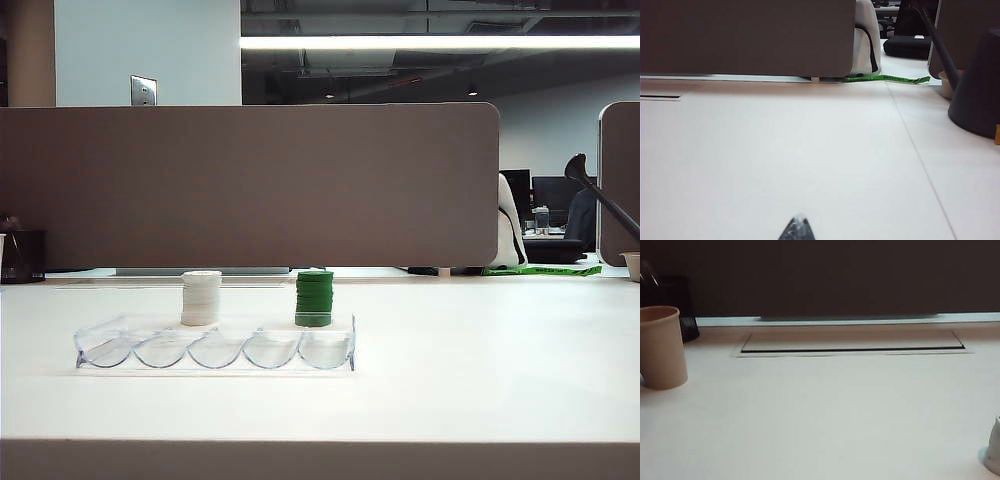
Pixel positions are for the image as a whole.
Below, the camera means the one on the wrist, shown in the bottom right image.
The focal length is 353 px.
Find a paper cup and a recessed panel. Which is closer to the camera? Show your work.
Paper cup: pixel (652, 346), depth ≈ 44.2 cm
Recessed panel: pixel (852, 341), depth ≈ 62.3 cm
Depths: 44.2 < 62.3
Closer to the camera: paper cup
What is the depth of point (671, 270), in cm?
63.3
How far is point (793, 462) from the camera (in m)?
0.346
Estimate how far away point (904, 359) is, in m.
0.557
